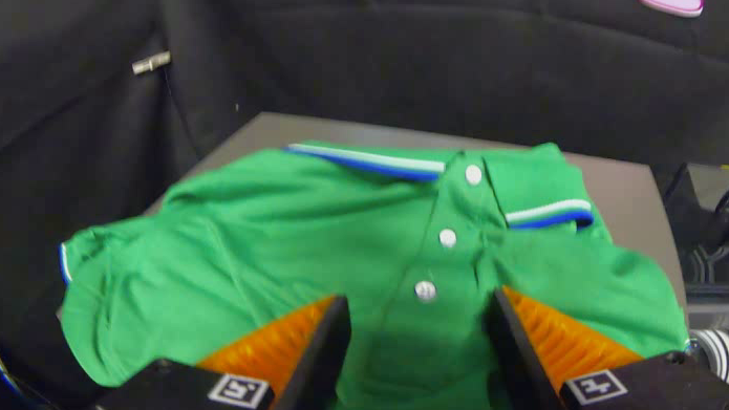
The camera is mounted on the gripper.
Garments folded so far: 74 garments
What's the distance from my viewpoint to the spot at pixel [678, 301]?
12 centimeters
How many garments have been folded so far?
74 garments
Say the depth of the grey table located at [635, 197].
19 centimeters
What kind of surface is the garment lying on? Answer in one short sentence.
It is lying on a plain, flat greyish surface.
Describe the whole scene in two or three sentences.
A green garment with white buttons and blue-and-white striped trim lies loosely spread out in front of a gripper with orange and black fingers. Dark fabric hangs behind it, with a small light-coloured clip at the upper left. Part of a pink object shows at the top right edge.
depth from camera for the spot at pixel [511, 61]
56 centimeters
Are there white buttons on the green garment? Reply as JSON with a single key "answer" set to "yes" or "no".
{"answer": "yes"}
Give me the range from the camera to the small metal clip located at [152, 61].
63 centimeters
